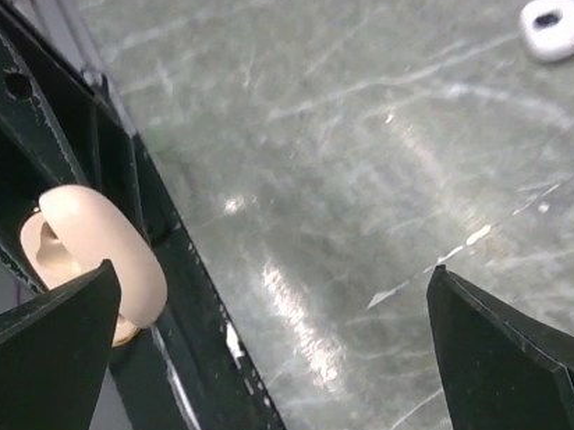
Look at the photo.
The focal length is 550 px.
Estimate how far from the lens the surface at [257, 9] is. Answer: 0.547 metres.
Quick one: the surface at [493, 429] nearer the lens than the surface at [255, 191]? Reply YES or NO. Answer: YES.
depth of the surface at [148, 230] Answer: 0.505 metres.
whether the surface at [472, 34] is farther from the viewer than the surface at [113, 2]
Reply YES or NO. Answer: NO.
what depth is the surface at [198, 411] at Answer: 0.445 metres.
